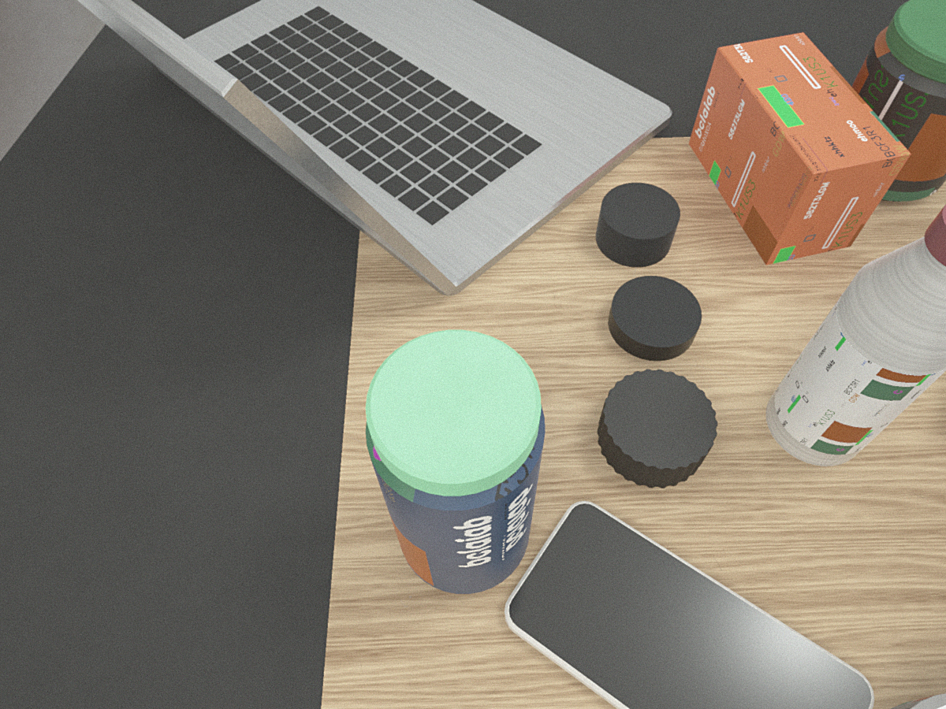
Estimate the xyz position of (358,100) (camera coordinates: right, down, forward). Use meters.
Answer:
(-0.089, -0.198, 0.540)

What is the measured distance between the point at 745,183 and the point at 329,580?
359 mm

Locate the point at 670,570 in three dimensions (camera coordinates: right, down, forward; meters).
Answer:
(0.098, 0.107, 0.344)

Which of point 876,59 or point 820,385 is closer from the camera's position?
point 820,385

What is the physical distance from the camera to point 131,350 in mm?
432

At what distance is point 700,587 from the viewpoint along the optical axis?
13.35 inches

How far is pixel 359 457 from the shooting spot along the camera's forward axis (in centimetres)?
38.9

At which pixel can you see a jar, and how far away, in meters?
[457,455], 0.234 meters

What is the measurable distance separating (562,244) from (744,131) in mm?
136

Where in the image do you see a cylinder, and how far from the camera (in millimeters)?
(637, 224), 444 millimeters

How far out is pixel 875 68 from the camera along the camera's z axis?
438 millimetres

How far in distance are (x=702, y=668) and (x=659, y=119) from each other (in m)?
0.383

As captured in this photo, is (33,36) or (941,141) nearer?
(941,141)

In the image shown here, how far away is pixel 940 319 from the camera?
0.910 ft

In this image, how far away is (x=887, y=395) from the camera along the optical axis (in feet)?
1.036

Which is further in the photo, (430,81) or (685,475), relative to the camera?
(430,81)

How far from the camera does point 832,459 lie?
0.374 meters

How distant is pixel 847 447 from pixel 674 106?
31.1 cm

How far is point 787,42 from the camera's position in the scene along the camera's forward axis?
0.458 m
